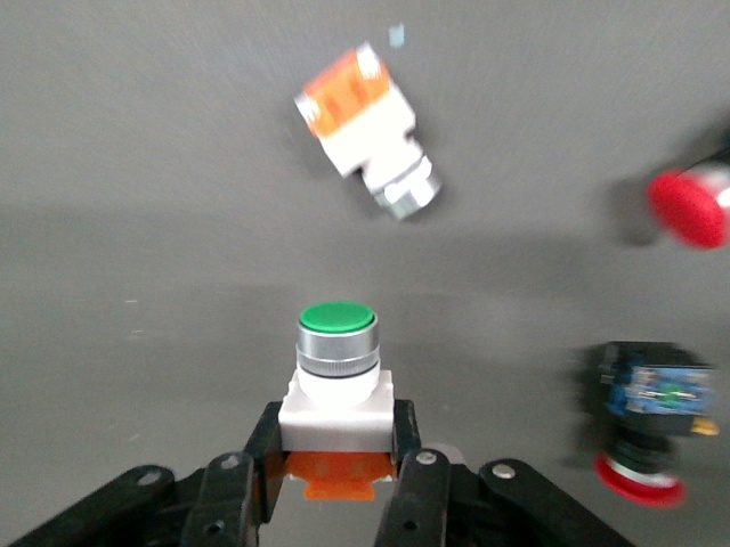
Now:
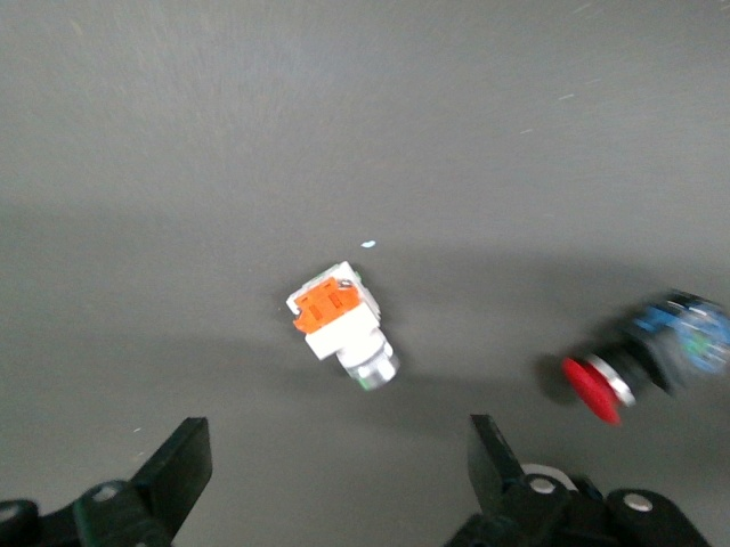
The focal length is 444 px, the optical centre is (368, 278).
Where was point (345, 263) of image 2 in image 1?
[368, 45]
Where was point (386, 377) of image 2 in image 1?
[422, 203]
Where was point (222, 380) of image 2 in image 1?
[224, 229]
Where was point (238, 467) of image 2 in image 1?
[248, 341]
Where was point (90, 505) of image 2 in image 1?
on the gripper
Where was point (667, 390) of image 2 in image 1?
out of view
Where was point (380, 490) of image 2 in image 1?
[416, 366]
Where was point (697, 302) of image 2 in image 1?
out of view
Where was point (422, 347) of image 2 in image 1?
[466, 175]
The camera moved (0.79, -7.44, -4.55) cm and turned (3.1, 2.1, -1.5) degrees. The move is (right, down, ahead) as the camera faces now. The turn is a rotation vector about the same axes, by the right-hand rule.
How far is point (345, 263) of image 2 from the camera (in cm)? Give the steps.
Match in image 1: (368, 45)
Lens distortion: small
Corrected for the turn = (368, 45) rotated by (-3.1, -2.1, 1.5) degrees = (358, 75)
Disparity in y = 75 - 263 = -188 px
Pixels from centre = 75 - 278 = -203 px
Depth = (focal length * move down - pixels from centre * move ahead) / disparity = (444 * (-7.44) - (-203) * (-4.55)) / (-188) = (-3303.36 - 923.65) / (-188) = -4227.01 / (-188) = 22.5 cm
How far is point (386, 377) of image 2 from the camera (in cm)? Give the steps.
Match in image 1: (422, 203)
Lens distortion: small
Corrected for the turn = (422, 203) rotated by (-3.1, -2.1, 1.5) degrees = (407, 229)
Disparity in y = 229 - 377 = -148 px
Pixels from centre = 229 - 278 = -49 px
Depth = (focal length * move down - pixels from centre * move ahead) / disparity = (444 * (-7.44) - (-49) * (-4.55)) / (-148) = (-3303.36 - 222.95) / (-148) = -3526.31 / (-148) = 23.8 cm
